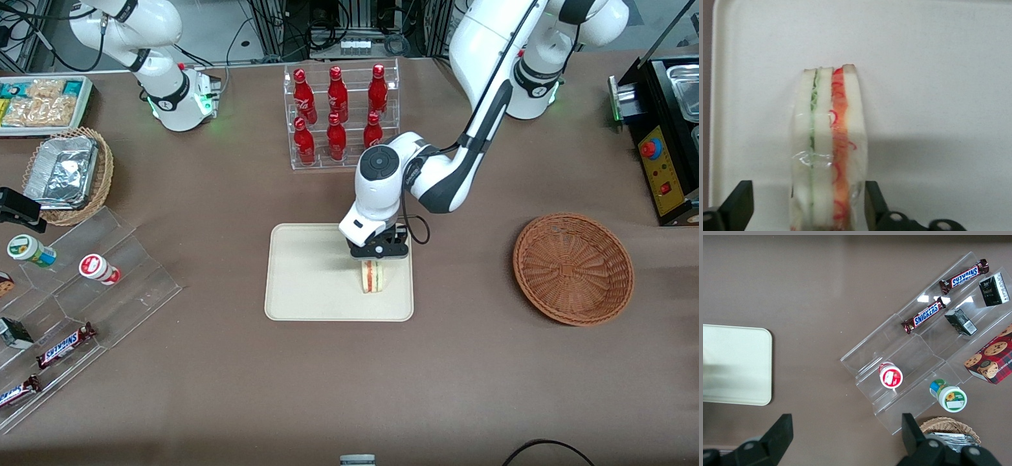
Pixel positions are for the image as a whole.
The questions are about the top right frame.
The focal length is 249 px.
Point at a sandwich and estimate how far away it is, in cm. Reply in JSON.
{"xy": [825, 145], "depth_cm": 16.2}
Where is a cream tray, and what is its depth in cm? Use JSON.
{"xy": [942, 69], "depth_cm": 22.8}
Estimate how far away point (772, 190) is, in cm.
23.2
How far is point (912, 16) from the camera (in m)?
0.226
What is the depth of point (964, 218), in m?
0.233
